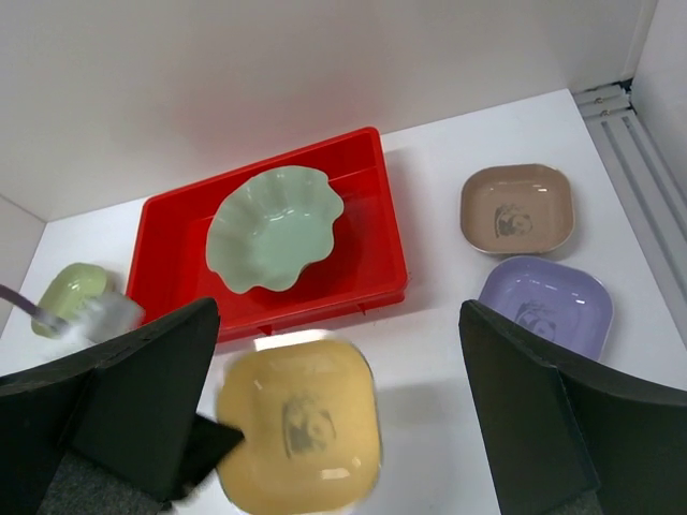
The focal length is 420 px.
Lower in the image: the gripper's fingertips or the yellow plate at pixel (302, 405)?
The yellow plate at pixel (302, 405)
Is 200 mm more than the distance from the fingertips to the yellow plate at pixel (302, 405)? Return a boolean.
False
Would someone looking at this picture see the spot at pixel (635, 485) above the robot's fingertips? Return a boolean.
False
